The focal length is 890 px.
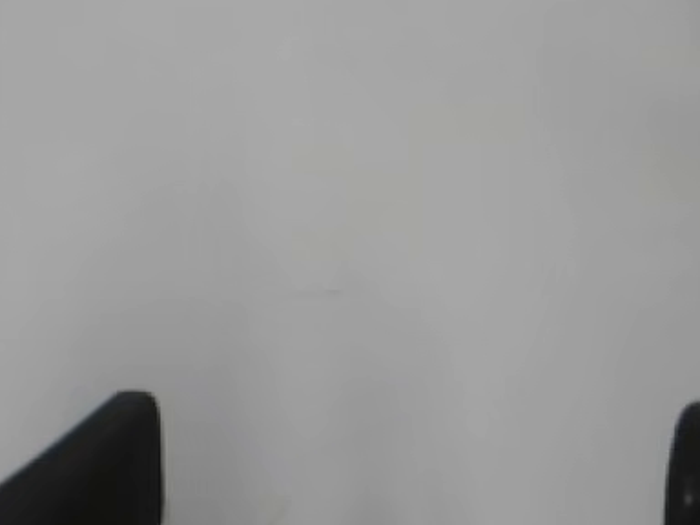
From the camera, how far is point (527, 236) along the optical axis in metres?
0.42

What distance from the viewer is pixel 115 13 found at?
51.2cm

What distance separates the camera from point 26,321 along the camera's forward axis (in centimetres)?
39.4

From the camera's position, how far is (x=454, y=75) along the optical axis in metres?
0.49

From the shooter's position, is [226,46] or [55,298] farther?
[226,46]

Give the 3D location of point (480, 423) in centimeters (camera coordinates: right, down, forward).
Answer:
(5.3, 6.5, 36.5)

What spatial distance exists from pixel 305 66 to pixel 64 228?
0.508 ft

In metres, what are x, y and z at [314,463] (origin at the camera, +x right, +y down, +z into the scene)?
(-0.013, 0.078, 0.355)

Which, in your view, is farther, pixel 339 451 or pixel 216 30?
pixel 216 30

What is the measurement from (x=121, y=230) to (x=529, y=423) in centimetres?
20.3

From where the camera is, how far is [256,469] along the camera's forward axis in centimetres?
35.4

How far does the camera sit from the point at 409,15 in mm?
515

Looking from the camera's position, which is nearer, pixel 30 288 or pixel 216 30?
pixel 30 288

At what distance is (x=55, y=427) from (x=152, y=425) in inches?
10.53

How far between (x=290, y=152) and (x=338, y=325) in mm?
105

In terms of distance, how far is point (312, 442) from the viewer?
36.1cm

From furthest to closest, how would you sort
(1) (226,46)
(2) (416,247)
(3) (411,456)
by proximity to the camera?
(1) (226,46) → (2) (416,247) → (3) (411,456)

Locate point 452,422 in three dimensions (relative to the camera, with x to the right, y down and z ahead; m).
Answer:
(0.042, 0.064, 0.365)

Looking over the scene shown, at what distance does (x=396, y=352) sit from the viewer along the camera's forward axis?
38.4cm

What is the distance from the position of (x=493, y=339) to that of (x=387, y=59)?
18.6cm

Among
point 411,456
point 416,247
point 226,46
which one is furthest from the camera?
point 226,46

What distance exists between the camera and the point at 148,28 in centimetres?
50.5

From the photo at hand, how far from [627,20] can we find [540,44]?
5.9cm
